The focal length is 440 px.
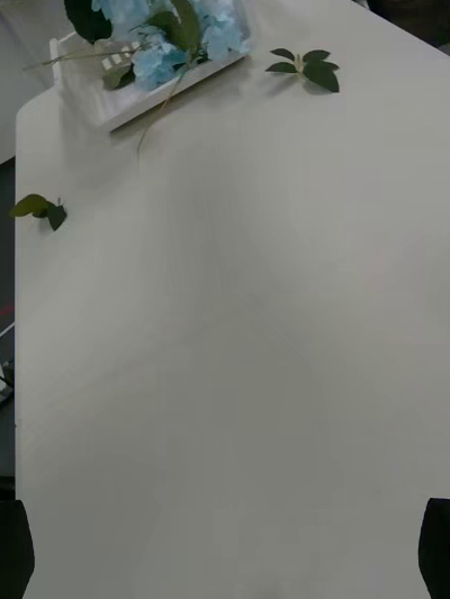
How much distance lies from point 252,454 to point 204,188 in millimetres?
395

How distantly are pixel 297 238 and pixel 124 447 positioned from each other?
31.0 cm

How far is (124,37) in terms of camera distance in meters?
0.917

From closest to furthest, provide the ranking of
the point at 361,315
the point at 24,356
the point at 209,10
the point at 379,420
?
the point at 379,420 < the point at 361,315 < the point at 24,356 < the point at 209,10

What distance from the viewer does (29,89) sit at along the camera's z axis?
2388 mm

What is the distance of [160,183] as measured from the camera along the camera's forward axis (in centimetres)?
69.7

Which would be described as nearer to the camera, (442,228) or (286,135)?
(442,228)

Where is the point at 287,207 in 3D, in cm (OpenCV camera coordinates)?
(8.1, -11.9, 57.3)

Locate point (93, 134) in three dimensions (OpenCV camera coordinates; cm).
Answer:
(-25.8, -32.6, 85.8)

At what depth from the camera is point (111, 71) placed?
932 mm

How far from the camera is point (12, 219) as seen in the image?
7.726ft

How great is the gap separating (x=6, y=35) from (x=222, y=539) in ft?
8.438

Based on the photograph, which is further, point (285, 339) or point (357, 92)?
point (357, 92)

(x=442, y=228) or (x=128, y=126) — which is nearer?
(x=442, y=228)

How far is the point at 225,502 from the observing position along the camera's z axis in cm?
39.9

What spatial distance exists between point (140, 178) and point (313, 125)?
286 mm

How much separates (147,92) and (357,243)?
58.2 centimetres

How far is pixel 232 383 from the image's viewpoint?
1.515ft

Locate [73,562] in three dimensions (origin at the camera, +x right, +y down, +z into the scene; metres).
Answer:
(-0.144, 0.251, 0.417)

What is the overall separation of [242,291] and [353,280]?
12.6 cm

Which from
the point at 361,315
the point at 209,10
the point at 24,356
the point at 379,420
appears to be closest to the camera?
the point at 379,420

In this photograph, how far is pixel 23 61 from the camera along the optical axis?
2.264m

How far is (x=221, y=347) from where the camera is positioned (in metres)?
0.491
